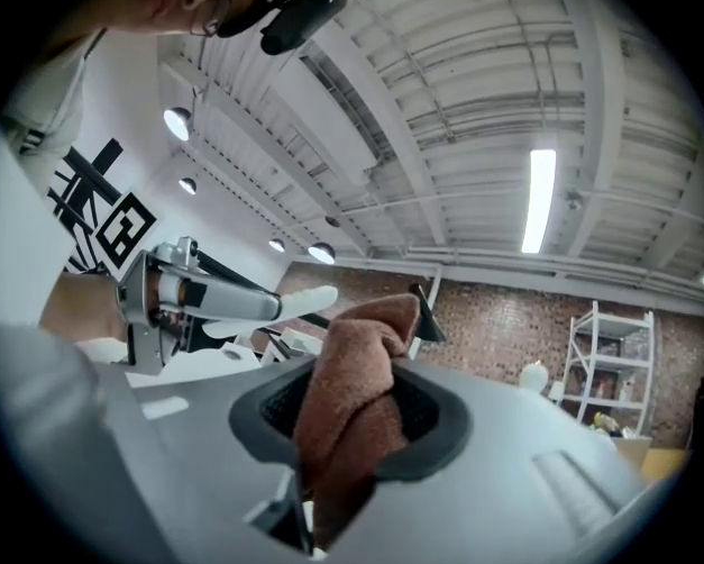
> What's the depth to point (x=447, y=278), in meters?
2.646
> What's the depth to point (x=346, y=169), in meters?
1.864
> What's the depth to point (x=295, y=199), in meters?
3.612
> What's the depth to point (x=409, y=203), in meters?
2.355
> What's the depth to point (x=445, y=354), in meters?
2.154
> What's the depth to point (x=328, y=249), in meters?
2.845
